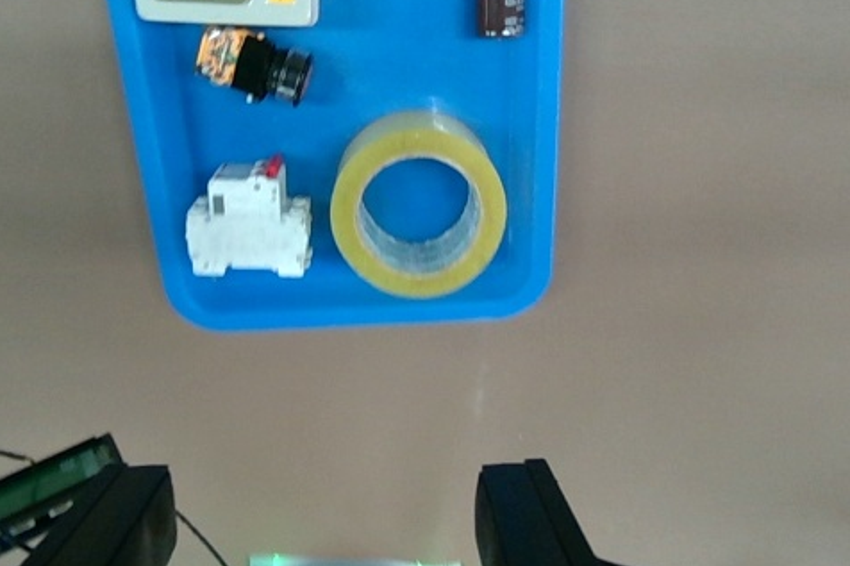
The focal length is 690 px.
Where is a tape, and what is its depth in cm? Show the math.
Pixel: (418, 270)
Edge pixels: (331, 204), (506, 204)
Size in pixels = 506 - 331 = 175 px
True size ~ 10.7 cm
Distance = focal length * true size / size in pixels = 690 * 10.7 / 175 = 42.2 cm
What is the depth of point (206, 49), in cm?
40.8
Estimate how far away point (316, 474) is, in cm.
57.6
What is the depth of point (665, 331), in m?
0.517
